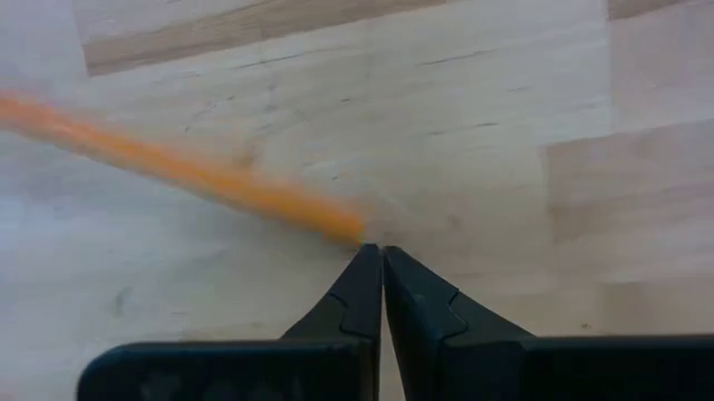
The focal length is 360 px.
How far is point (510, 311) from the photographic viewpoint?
4.26 inches

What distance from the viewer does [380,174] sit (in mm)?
107

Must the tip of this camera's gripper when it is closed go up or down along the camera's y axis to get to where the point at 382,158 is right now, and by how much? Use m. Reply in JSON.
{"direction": "up", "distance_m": 0.031}

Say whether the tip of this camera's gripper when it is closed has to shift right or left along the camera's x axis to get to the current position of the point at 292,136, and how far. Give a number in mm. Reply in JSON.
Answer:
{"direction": "left", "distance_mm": 29}

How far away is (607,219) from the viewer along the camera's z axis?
101 mm

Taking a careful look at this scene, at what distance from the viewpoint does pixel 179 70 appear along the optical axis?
110mm

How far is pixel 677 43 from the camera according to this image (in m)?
0.093

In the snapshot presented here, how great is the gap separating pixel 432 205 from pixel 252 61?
2.67 inches

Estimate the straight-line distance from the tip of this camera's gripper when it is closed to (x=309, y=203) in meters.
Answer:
0.030

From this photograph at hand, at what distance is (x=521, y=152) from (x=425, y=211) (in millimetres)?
31

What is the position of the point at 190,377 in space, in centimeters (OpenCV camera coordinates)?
(-1.6, 1.7, 3.5)

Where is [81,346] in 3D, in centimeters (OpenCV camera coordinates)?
(-9.7, 5.2, 12.8)

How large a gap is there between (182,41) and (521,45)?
9.8 cm

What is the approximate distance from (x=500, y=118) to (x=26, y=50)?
0.148 m

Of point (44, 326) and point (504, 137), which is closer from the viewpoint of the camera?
point (504, 137)

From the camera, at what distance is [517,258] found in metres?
0.106

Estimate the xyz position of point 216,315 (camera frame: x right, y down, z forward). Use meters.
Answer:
(-0.046, 0.038, 0.120)

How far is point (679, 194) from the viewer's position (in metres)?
0.098

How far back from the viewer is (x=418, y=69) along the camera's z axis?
102 millimetres

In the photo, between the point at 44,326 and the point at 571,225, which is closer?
the point at 571,225

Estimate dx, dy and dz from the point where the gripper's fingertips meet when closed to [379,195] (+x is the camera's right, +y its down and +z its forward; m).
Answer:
(-0.003, -0.020, -0.001)

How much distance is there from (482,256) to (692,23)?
8.0 centimetres

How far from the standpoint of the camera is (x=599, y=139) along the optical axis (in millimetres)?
99

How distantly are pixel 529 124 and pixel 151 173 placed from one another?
0.115 metres
